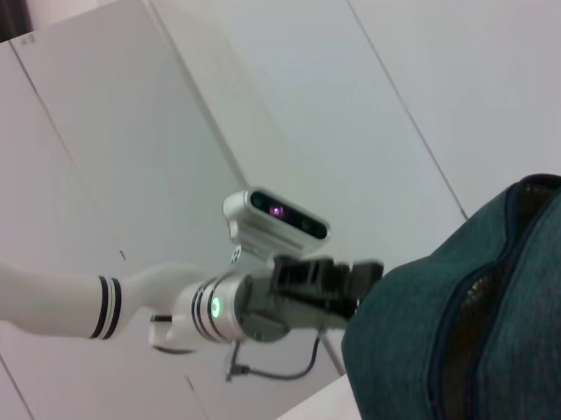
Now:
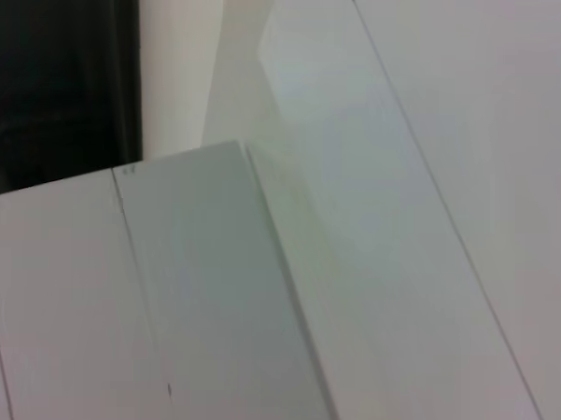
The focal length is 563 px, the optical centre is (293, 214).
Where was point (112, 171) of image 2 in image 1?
[10, 43]
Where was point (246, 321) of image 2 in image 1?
[181, 179]
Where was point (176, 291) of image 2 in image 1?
[106, 159]
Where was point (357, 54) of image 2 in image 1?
out of view
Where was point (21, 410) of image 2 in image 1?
out of view
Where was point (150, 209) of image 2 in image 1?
[60, 78]
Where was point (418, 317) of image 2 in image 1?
[343, 136]
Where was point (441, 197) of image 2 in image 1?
[353, 12]
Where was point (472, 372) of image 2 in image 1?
[393, 174]
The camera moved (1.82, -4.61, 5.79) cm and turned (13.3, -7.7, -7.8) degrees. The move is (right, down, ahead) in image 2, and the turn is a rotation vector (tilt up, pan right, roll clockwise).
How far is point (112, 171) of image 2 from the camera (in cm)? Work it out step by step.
Same point in image 1: (10, 43)
Lens distortion: small
Without the rotation = (10, 43) rotated by (-13.3, 7.7, 7.8) degrees = (124, 156)
Disparity in y = 156 - 171 = -15 px
Pixels from centre = 156 - 214 = -58 px
Depth = (focal length * move down - pixels from centre * move ahead) / disparity = (563 * (-4.61) - (-58) * 5.79) / (-15) = (-2595.43 - (-335.82)) / (-15) = -2259.61 / (-15) = 150.6 cm
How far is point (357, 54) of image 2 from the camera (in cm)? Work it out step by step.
Same point in image 1: out of view, so can't triangulate
Estimated depth ≈ 76.2 cm
